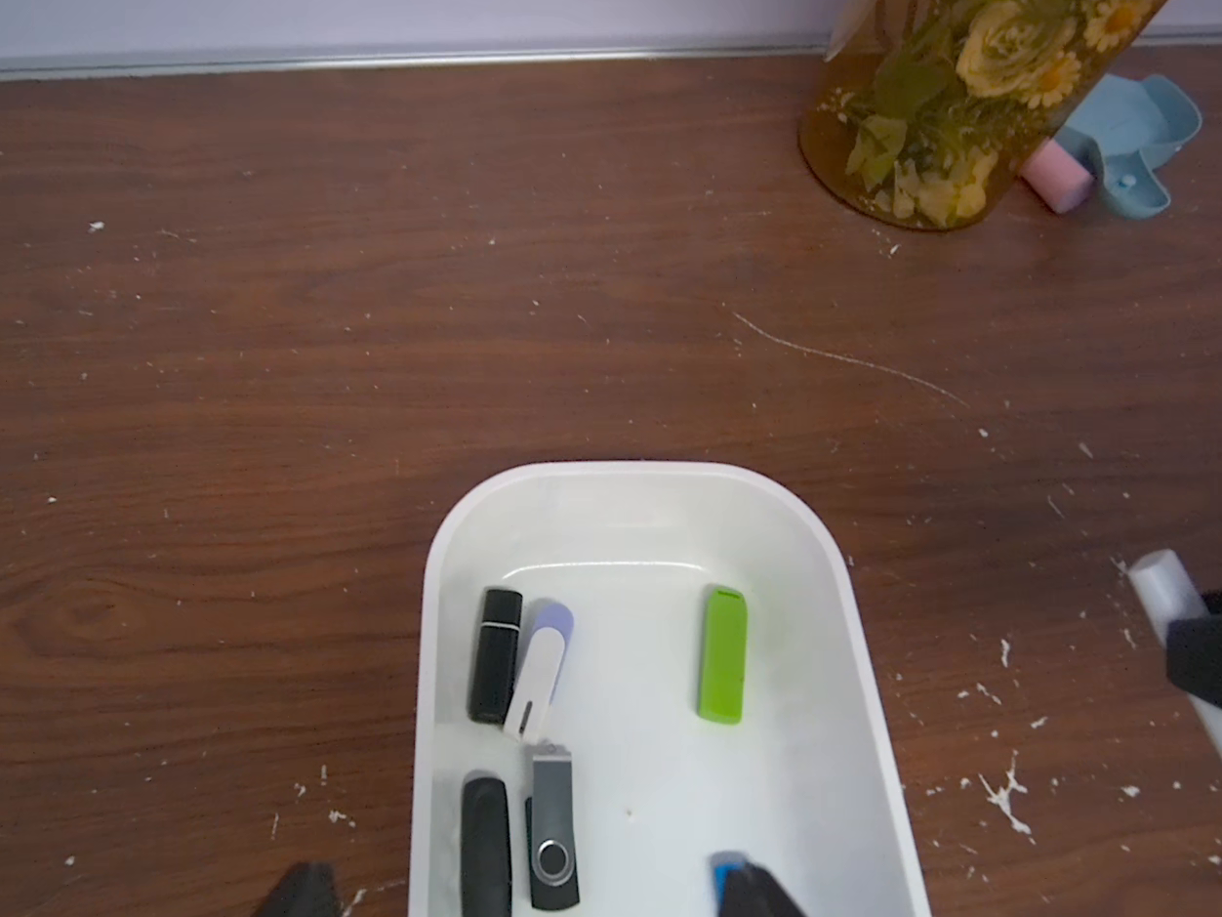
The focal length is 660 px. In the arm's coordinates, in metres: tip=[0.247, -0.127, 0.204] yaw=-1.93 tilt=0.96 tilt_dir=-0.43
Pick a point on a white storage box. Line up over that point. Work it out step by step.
White storage box: at (619, 539)
Spot straight below the gripper: (487, 868)
Error right in the image: about 0.059 m
Error up in the image: about 0.131 m
Image right, in the arm's axes = (cos(yaw), sin(yaw)) = (cos(-1.93), sin(-1.93)) = (-0.352, -0.936)
Image up, in the arm's axes = (-sin(yaw), cos(yaw)) = (0.936, -0.352)
Move = error right * image right + error up * image up = 0.059 * (-0.352, -0.936) + 0.131 * (0.936, -0.352) = (0.102, -0.101) m
Goal = tip + move = (0.247, -0.127) + (0.102, -0.101) = (0.349, -0.228) m
Length of the move = sqrt(0.102^2 + (-0.101)^2) = 0.144 m
Lined up before the move (within 0.02 m)? 0.144 >= 0.02, so no
